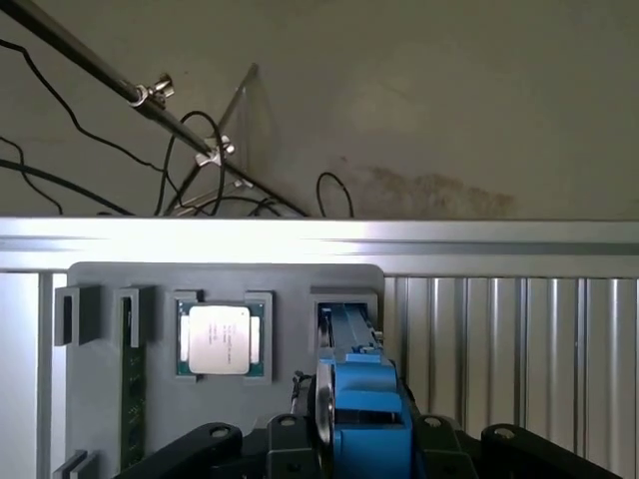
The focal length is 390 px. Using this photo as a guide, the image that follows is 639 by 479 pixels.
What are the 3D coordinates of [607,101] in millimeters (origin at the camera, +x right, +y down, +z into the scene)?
(828, -410, 1114)

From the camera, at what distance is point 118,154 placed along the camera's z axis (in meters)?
1.127

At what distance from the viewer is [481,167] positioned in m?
1.114

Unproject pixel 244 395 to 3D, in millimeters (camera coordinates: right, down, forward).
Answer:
(-49, 100, 257)

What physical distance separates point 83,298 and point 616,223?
0.351 m

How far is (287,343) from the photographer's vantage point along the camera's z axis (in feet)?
0.841

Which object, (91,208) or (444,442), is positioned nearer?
(444,442)

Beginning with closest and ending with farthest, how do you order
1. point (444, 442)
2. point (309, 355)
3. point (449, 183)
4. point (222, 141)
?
1. point (444, 442)
2. point (309, 355)
3. point (222, 141)
4. point (449, 183)

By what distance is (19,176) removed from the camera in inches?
44.46

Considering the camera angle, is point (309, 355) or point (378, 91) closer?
point (309, 355)

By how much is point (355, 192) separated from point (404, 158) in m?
0.171

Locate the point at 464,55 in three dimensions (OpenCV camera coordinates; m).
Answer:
(0.423, -0.547, 1.128)

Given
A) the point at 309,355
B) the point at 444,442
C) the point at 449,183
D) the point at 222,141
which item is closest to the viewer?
the point at 444,442

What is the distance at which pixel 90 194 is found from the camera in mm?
1115

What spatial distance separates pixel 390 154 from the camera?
3.667 feet

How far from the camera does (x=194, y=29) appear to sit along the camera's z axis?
3.726 ft

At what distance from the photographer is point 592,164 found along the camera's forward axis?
1108 mm

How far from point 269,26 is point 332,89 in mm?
264

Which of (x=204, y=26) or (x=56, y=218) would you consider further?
(x=204, y=26)

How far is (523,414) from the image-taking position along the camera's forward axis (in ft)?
0.860

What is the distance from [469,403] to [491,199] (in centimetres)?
96.2

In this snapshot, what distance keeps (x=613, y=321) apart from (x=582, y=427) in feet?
0.244

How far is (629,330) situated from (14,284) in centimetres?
41.7
